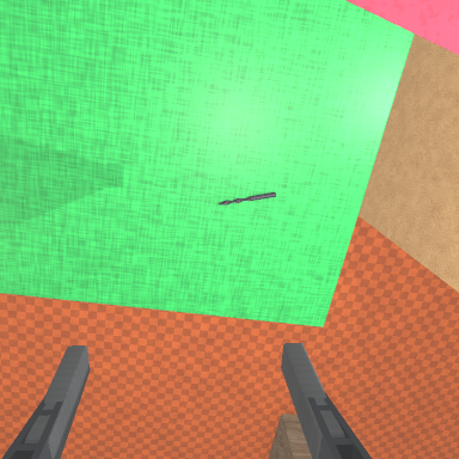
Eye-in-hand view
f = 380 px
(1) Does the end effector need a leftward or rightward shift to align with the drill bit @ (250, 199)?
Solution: right
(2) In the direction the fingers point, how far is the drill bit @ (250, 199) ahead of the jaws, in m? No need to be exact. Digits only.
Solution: 0.30
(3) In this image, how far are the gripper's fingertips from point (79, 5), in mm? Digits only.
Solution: 356
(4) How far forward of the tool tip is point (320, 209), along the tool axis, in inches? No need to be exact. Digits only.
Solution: 12
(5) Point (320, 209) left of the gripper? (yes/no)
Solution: No.
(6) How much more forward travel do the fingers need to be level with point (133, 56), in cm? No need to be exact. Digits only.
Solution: 30
